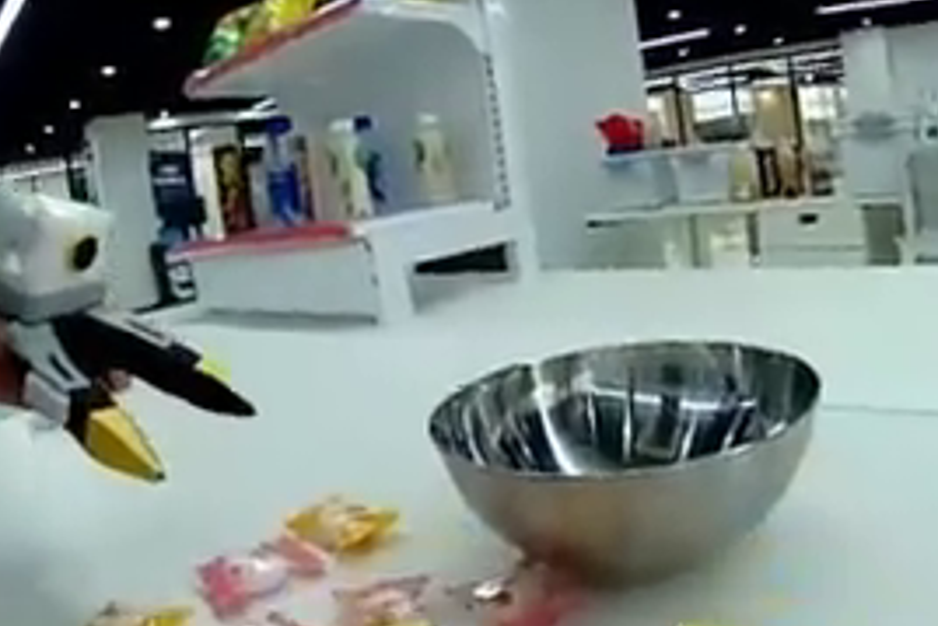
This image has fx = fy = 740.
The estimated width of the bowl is 15.6 cm.
